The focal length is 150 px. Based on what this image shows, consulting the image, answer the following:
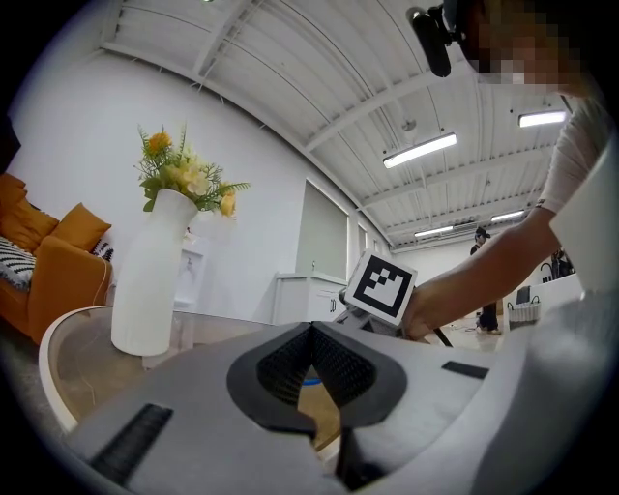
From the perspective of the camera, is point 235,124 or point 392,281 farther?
point 235,124

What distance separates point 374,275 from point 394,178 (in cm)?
338.4

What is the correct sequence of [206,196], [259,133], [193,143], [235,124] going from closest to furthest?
[206,196] < [193,143] < [235,124] < [259,133]

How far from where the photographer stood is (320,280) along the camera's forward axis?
130.6cm

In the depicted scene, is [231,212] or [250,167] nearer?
[231,212]

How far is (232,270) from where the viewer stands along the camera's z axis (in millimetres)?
1229

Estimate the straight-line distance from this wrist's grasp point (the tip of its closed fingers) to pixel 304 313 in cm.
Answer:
116.9

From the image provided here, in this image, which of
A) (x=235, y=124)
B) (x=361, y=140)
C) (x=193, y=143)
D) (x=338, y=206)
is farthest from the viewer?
(x=338, y=206)

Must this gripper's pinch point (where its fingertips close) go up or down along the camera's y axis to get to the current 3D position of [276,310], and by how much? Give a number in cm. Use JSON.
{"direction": "down", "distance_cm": 59.1}

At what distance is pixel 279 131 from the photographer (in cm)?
180.7

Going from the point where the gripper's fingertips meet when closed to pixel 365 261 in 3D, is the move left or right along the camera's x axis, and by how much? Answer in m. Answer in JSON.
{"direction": "right", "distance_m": 0.052}

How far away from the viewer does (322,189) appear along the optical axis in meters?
2.617

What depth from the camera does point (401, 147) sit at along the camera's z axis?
198.0cm

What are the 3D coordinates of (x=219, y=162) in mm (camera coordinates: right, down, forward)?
(-955, -893, 1259)

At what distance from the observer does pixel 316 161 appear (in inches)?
90.08

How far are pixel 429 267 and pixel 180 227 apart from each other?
602.4 centimetres

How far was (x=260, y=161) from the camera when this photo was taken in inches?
65.47

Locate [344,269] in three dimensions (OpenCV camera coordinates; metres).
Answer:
(0.686, 0.426, 2.848)

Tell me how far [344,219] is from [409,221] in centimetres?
249.5

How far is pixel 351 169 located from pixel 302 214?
1475mm

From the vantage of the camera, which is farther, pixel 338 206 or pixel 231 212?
pixel 338 206

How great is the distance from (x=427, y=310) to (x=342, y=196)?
3.342 metres

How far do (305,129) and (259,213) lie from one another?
1620mm

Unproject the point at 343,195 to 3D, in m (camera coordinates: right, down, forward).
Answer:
(0.772, -1.206, 3.218)

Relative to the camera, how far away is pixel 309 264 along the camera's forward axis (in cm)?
210.2

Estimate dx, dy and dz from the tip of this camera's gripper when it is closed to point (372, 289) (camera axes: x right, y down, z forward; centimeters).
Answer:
(5.7, -1.0, 3.3)

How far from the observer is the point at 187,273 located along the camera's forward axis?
726mm
